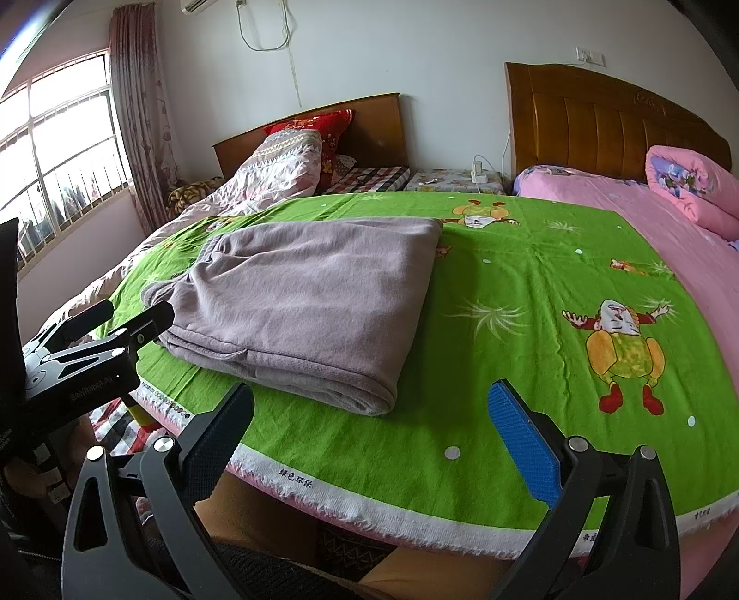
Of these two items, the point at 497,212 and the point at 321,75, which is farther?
the point at 321,75

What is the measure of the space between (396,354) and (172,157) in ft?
9.362

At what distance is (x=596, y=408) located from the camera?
6.23 inches

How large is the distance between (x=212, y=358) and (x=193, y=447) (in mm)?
177

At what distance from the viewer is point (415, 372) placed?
221 millimetres

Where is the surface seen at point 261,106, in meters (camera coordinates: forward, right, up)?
(1.516, -0.744, 1.377)

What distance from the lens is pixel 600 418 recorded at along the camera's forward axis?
0.151m

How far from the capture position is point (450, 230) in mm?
401

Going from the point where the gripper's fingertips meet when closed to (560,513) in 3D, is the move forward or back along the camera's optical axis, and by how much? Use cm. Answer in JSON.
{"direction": "back", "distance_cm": 9.0}

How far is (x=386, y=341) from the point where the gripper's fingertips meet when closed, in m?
0.071

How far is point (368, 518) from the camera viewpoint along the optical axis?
0.138 meters

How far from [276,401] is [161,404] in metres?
0.138

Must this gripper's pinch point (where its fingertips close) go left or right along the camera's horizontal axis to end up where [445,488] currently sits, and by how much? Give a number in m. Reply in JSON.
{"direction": "right", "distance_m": 0.046}

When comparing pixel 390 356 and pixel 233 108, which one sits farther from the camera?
pixel 233 108

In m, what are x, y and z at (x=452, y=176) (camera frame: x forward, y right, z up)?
(1.327, 0.428, 0.670)

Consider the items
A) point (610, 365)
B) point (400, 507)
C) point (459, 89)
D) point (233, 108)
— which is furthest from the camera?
point (233, 108)

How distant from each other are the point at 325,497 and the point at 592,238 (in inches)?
19.04

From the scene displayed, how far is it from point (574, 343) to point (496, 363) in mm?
84

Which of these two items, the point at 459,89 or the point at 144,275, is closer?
the point at 144,275

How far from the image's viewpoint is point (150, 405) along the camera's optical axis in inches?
8.76

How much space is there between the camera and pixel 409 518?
13.4cm

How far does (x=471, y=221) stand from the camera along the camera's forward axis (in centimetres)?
42.1

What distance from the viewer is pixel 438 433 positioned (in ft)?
0.584

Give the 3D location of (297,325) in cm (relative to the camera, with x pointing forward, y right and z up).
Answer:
(21.5, -5.6, -1.5)

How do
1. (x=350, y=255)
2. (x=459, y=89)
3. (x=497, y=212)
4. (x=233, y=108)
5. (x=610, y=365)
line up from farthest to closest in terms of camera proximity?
(x=233, y=108) → (x=459, y=89) → (x=497, y=212) → (x=350, y=255) → (x=610, y=365)

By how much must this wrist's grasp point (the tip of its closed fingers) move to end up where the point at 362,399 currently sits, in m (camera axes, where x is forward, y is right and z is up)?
(0.048, -0.005, -0.024)

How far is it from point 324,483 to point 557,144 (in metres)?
1.582
